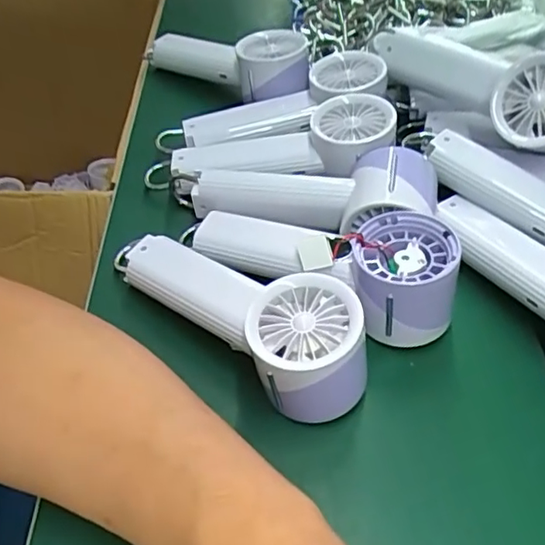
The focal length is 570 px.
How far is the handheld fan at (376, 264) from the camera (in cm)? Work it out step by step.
Edges: (192, 247), (461, 247)
True span ≈ 17.7 cm
Span in the image = 461 - 192 = 269 px
Distance = focal length × true span / span in the image = 570 × 17.7 / 269 = 37.5 cm
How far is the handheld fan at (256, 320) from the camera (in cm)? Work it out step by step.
Edges: (146, 235), (350, 408)
True span ≈ 16.1 cm
Span in the image = √((350 - 146)² + (408 - 235)²) = 267 px
Distance = focal length × true span / span in the image = 570 × 16.1 / 267 = 34.4 cm
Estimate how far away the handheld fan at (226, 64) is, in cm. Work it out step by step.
Edges: (145, 57), (308, 51)
True span ≈ 15.1 cm
Span in the image = √((308 - 145)² + (57 - 51)²) = 163 px
Distance = focal length × true span / span in the image = 570 × 15.1 / 163 = 52.8 cm
